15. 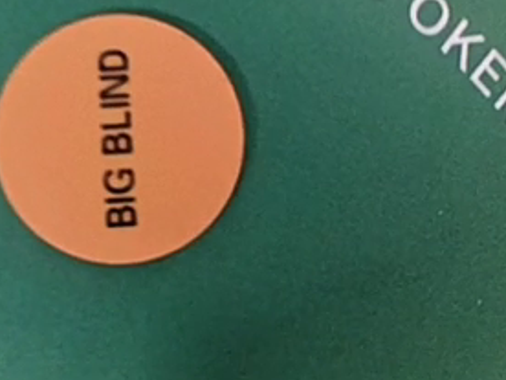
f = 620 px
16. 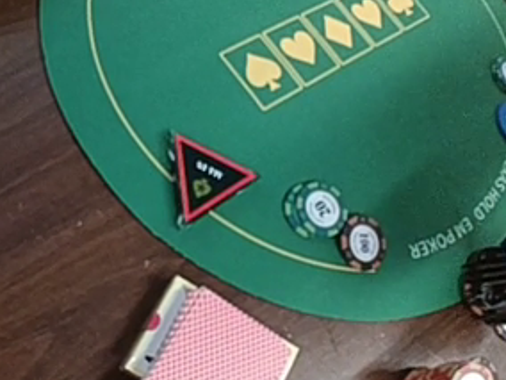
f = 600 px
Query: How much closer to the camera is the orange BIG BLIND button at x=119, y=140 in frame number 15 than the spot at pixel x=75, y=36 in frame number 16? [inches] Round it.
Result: 12
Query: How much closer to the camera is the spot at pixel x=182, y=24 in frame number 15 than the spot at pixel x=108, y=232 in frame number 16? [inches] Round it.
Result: 10
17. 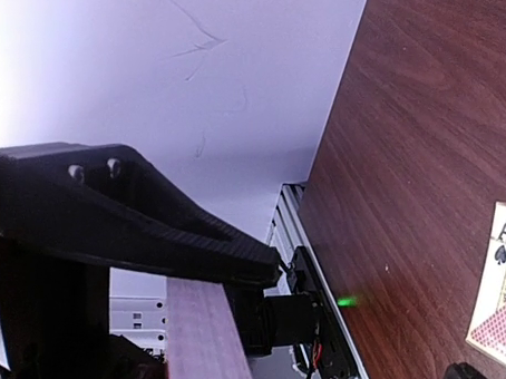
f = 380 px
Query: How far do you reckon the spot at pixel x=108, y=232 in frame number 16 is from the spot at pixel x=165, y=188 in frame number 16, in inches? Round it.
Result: 2
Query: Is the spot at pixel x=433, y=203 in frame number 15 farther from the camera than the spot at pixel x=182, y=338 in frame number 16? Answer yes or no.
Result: No
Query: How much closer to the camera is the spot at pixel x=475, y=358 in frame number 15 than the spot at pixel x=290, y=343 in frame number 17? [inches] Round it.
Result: 11
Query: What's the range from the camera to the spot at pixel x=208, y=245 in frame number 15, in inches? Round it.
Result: 5
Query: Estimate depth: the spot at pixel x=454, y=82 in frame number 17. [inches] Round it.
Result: 10
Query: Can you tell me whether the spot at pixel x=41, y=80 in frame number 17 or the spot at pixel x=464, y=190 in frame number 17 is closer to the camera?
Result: spot at pixel x=464, y=190 in frame number 17
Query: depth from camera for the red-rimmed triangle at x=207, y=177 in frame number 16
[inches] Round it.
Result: 16
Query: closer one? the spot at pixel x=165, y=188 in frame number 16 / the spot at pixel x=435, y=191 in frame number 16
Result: spot at pixel x=165, y=188 in frame number 16
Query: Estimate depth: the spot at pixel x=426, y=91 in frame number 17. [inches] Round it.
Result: 11
